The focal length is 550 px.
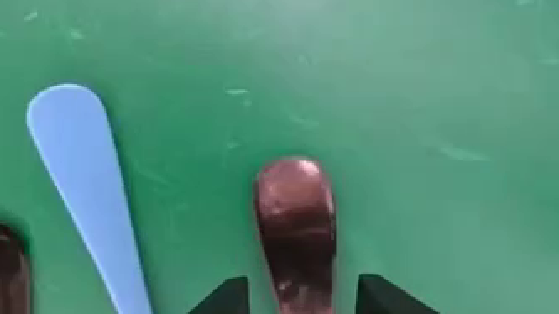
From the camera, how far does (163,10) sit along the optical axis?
0.453ft

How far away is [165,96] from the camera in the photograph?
0.461 ft

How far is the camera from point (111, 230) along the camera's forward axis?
14.1 cm

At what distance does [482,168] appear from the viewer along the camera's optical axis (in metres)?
0.158

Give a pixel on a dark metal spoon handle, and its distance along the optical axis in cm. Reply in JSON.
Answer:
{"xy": [297, 232], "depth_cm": 14.4}

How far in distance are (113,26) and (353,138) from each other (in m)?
0.069

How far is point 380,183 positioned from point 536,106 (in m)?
0.049

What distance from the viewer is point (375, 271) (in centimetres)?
15.6

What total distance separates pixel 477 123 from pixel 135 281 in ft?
0.342

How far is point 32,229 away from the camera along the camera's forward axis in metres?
0.139

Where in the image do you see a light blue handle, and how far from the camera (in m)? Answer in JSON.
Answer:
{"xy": [88, 173], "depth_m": 0.138}

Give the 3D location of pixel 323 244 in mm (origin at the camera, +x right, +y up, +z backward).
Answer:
(11, -24, -145)

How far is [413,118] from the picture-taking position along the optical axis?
0.499 ft

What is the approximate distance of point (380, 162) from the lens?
0.499ft

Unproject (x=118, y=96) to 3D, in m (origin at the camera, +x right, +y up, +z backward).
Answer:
(-0.042, 0.015, -0.139)
